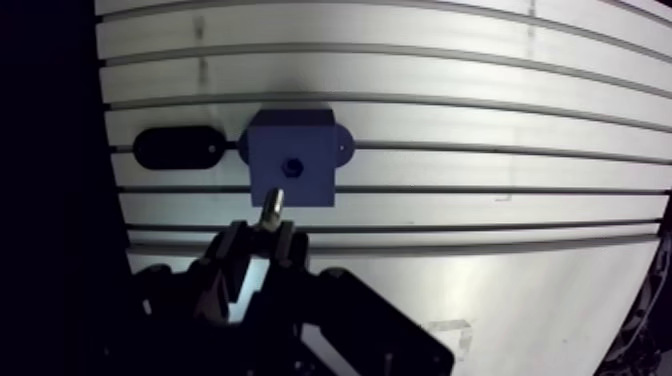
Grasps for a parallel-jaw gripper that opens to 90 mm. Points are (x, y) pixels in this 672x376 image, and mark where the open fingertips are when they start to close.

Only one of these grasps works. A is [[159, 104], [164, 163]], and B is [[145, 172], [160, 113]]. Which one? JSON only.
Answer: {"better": "B", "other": "finger_hits_object"}

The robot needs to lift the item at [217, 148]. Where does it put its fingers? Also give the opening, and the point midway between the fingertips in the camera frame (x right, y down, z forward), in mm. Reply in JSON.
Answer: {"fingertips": [[175, 116], [181, 175]], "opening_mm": 65, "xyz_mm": [-163, -55, 383]}

